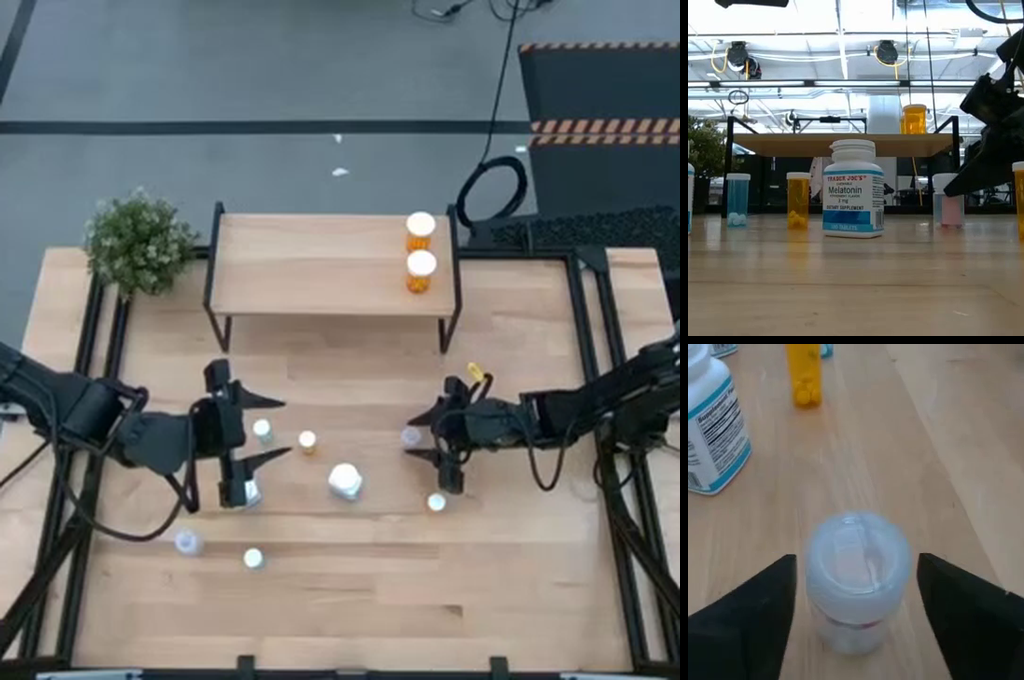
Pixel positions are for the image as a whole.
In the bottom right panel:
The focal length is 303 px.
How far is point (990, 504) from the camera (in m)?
0.17
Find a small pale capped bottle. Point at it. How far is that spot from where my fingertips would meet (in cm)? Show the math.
Where the fingertips would meet: pixel (856, 565), depth ≈ 10.9 cm
Small pale capped bottle: pixel (856, 580), depth ≈ 9.0 cm
Forward = object depth - fingertip depth = 9.0 - 10.9 = -1.9 cm
Right of the fingertips ≈ -0.2 cm
Down from the fingertips ≈ 0.1 cm
Straight-line distance = sqrt(forward^2 + right^2 + down^2) = sqrt((-1.9)^2 + (-0.2)^2 + 0.1^2) = 1.9 cm
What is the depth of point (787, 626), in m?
0.09
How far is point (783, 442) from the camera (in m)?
0.21
